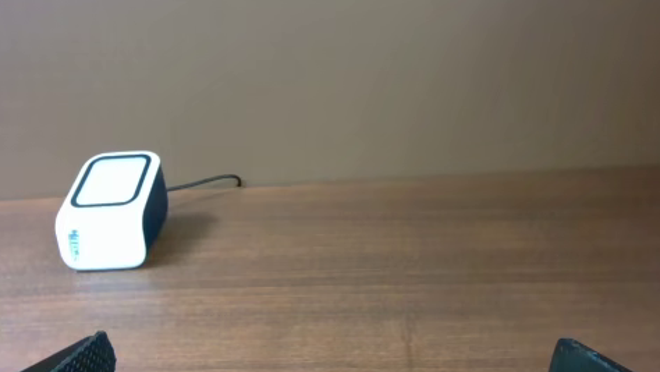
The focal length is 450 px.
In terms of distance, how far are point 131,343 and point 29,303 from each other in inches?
5.38

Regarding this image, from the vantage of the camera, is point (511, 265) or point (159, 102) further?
point (159, 102)

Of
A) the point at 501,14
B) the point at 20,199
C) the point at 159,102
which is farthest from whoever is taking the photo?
the point at 20,199

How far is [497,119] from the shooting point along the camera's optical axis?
609mm

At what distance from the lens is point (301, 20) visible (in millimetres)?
554

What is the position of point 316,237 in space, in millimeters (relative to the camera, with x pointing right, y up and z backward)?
(-15, -58, -506)

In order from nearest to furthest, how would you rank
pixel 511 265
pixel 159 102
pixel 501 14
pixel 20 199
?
pixel 511 265
pixel 501 14
pixel 159 102
pixel 20 199

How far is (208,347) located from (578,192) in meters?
0.482

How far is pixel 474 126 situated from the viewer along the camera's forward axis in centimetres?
61.3

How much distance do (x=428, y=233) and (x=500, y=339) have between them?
168 mm

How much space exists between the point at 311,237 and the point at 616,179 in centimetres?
42.1

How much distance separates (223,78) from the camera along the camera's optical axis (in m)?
0.584

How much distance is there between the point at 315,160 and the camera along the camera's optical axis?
634 millimetres

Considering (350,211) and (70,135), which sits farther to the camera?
(70,135)

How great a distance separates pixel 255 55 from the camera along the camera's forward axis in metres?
0.571

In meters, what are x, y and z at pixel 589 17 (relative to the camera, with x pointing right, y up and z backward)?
(0.321, 0.208, -0.555)

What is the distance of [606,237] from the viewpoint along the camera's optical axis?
47.4 cm

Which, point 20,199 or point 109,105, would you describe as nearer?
point 109,105

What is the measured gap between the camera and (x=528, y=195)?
1.874ft

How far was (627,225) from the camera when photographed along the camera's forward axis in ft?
1.625

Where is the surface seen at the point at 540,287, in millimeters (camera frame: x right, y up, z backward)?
(191, -92, -404)

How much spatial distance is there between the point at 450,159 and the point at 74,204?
468 mm

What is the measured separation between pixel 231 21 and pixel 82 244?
30.7cm
